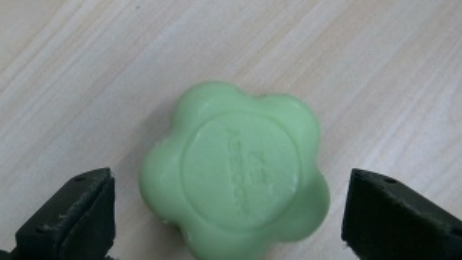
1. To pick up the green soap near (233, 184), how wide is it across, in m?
0.058 meters
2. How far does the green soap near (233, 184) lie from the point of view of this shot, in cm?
10.5 centimeters
